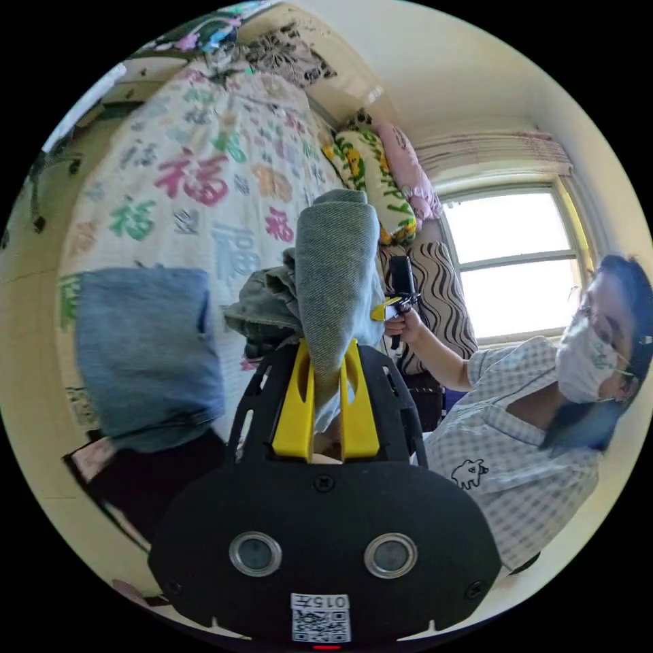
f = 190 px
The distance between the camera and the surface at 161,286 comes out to 223 mm.
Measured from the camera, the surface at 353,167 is 972 mm away.
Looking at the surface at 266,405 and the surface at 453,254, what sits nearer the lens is the surface at 266,405.
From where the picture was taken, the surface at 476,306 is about 1525 mm away.
